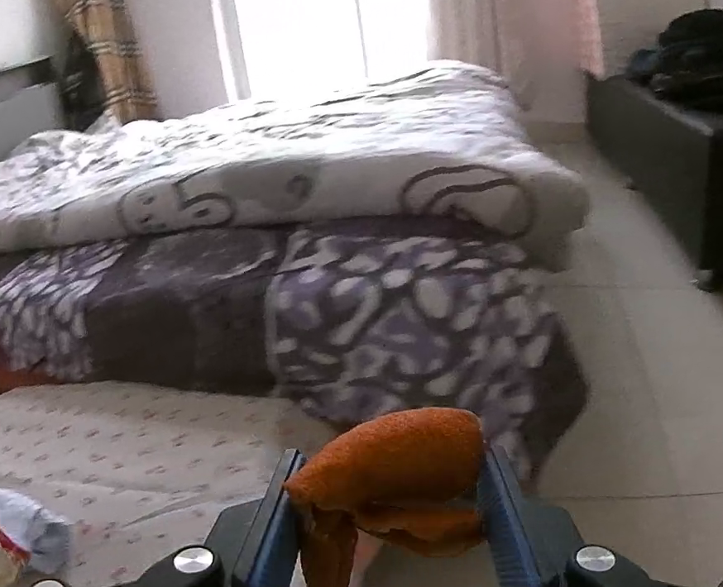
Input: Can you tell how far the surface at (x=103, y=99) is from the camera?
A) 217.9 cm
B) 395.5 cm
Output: A
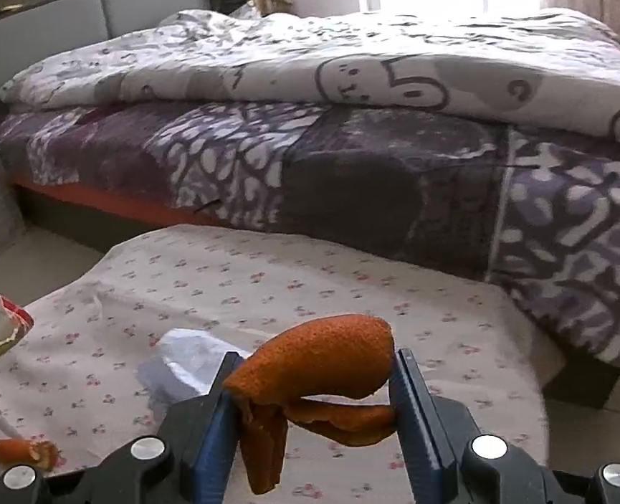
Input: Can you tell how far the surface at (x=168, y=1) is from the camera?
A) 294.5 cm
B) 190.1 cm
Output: B
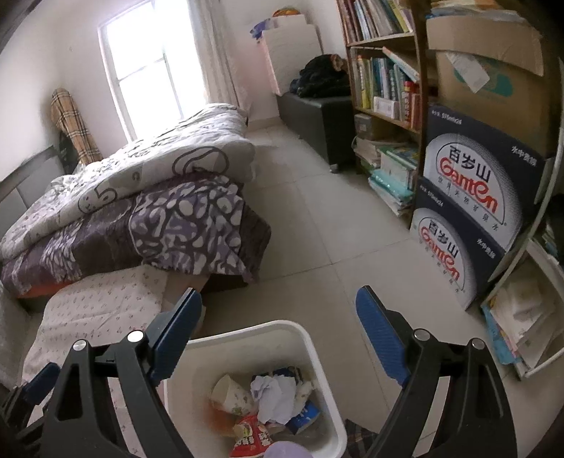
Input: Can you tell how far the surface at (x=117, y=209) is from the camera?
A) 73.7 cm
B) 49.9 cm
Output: B
